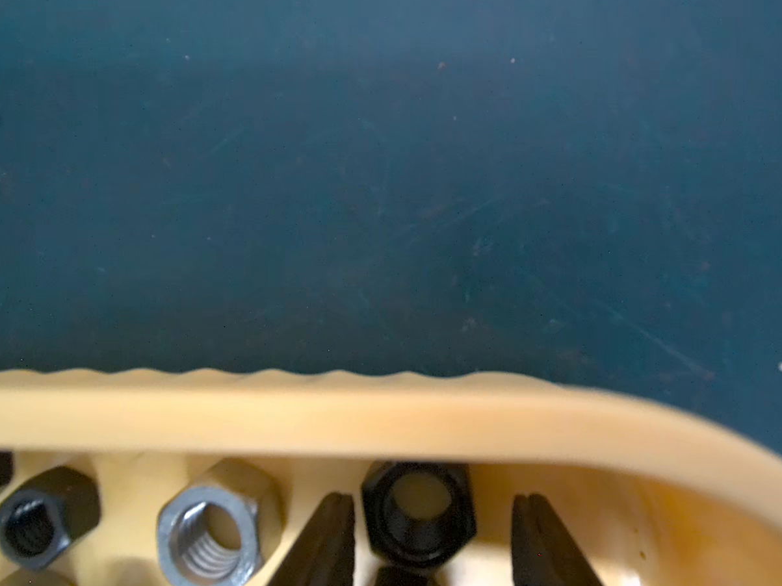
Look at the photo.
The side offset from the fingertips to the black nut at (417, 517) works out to 2 millimeters to the left.
